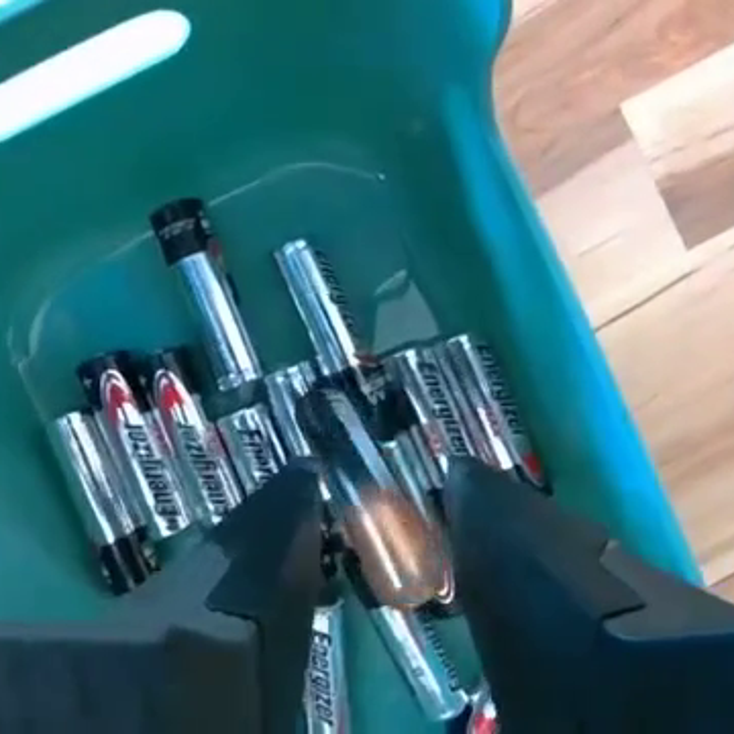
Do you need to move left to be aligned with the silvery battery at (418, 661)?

nope

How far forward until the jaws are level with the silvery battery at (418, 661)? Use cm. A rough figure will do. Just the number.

4

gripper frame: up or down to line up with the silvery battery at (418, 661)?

down

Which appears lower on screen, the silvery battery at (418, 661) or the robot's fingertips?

the silvery battery at (418, 661)

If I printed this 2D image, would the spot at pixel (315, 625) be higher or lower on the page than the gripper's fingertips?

lower

